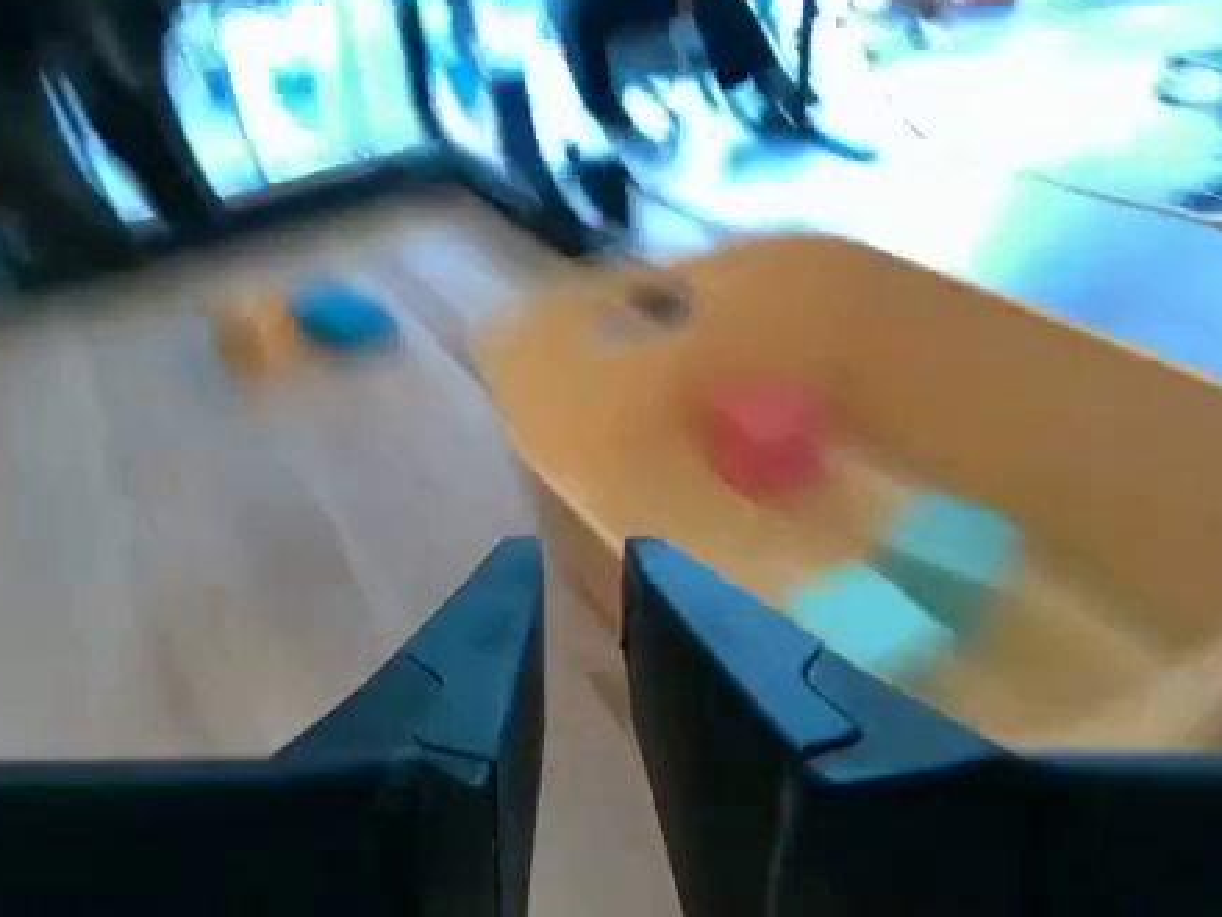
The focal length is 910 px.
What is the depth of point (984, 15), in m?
4.014
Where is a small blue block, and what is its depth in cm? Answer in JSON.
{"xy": [345, 320], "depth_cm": 44.1}
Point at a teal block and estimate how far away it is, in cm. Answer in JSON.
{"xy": [854, 607], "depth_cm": 23.4}
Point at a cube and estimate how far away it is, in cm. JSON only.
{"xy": [759, 418], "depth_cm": 31.2}
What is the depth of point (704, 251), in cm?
32.6
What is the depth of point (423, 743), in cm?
6.0
